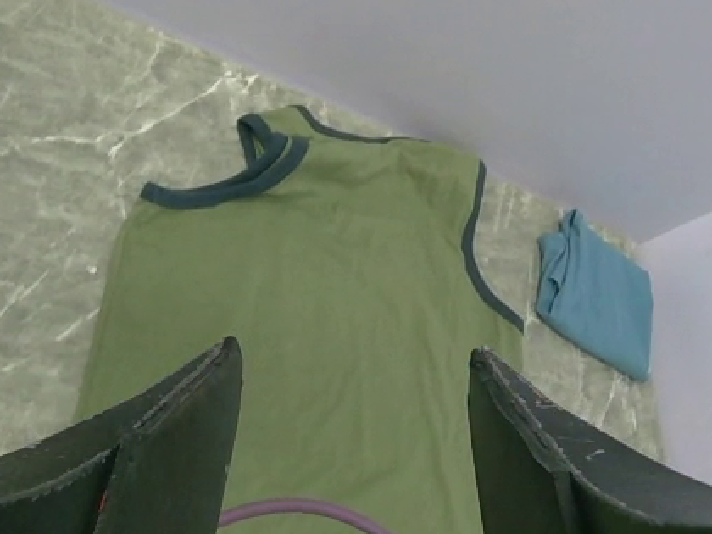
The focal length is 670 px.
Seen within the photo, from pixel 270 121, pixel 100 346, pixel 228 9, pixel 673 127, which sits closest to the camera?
pixel 100 346

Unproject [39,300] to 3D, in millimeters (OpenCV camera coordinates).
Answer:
(-248, 27, 528)

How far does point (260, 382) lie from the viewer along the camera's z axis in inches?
23.86

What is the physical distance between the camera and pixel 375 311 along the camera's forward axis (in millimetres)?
709

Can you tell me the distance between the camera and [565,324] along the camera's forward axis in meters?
0.85

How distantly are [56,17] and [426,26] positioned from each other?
1.155 feet

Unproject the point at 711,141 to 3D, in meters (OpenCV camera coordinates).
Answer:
(0.449, -0.158, 0.820)

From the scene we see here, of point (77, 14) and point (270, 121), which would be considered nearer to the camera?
point (77, 14)

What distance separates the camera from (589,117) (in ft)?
2.60

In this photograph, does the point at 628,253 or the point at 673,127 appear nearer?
the point at 673,127

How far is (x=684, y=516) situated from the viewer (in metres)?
0.06

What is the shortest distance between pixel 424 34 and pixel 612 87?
0.23 m

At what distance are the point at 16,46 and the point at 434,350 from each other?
500 mm

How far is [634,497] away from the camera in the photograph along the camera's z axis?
0.226 ft

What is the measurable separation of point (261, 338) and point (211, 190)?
15.0cm

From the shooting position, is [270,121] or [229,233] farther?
[270,121]

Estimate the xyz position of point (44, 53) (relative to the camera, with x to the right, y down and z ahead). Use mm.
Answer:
(-278, -191, 605)

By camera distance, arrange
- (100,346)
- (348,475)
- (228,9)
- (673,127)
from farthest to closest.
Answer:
(673,127), (228,9), (348,475), (100,346)

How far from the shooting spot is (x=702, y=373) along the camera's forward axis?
91.5 centimetres

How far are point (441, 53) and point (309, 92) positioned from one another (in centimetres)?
15.8

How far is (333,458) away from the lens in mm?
618

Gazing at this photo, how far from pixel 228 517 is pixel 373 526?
145 mm

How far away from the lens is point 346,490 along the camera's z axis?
61.4 centimetres
